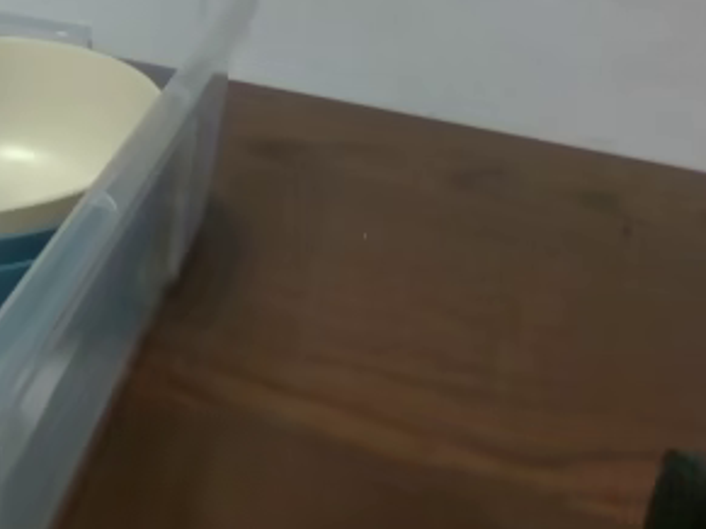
Input: How far does the camera sit from the point at [634, 90]? A rough figure will do. Reply in plain English.
Output: The depth of the point at [634, 90] is 58 centimetres.
Input: Assess if the point at [527, 74] is at a larger distance from the camera than the point at [192, 243].
Output: Yep.
Input: What's the distance to the point at [168, 520] from the camera position? A rough figure will do. Reply in plain English.
Output: The distance between the lens and the point at [168, 520] is 29 centimetres.
Input: How much distance separates the camera from the point at [447, 304]? A rough figure will do. Reply in plain English.
Output: The point at [447, 304] appears at a camera distance of 43 centimetres.
Input: Could you tell me how far apart the point at [447, 304] and the point at [389, 498] really are? A rough figure will do. Reply in plain English.
Output: The Euclidean distance from the point at [447, 304] to the point at [389, 498] measures 14 centimetres.
